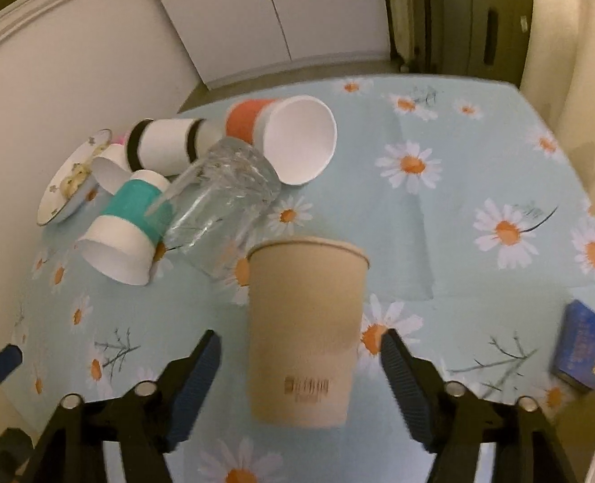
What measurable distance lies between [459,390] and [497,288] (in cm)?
12.1

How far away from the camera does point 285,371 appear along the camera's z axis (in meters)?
0.108

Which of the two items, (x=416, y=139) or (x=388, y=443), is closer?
(x=388, y=443)

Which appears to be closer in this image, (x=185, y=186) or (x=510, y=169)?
(x=185, y=186)

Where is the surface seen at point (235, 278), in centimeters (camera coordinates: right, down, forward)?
(-4.7, 2.7, 20.2)

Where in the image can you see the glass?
[223, 196]

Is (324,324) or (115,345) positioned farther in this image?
(115,345)

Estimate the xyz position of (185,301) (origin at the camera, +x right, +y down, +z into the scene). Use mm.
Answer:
(-89, 46, 203)

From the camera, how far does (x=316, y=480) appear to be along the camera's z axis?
0.118 meters

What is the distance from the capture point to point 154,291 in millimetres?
215

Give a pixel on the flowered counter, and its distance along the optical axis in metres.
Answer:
(459, 219), 0.182 metres

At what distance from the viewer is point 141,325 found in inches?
7.93

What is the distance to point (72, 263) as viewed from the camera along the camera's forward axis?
10.79 inches

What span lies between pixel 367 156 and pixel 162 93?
4.042 feet

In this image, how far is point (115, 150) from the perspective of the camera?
0.246 metres

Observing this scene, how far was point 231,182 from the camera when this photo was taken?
0.574 ft

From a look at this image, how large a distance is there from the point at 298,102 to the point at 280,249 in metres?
0.121

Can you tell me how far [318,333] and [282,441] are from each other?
0.285 ft

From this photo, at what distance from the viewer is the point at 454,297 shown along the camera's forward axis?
0.156m

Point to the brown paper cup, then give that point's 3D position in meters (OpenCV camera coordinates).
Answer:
[307,334], at (0.004, 0.039, 0.113)
